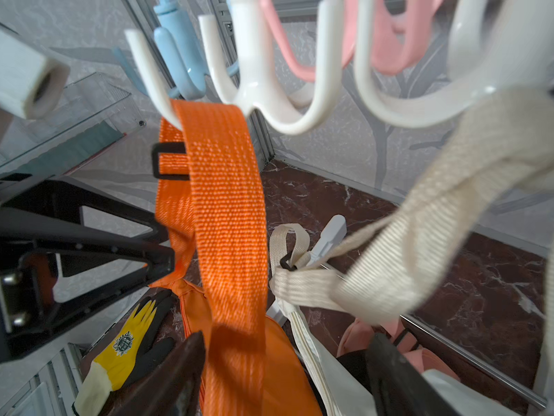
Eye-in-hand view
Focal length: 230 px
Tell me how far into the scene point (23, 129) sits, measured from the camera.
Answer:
From the viewpoint of this photo, point (23, 129) is 15.9 inches away.
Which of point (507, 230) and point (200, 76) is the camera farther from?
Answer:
Comparing point (200, 76) and point (507, 230), the more distant object is point (507, 230).
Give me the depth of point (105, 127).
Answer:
From the lens, point (105, 127) is about 16.6 inches away.
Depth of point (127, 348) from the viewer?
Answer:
From the lens, point (127, 348) is about 19.5 inches away.
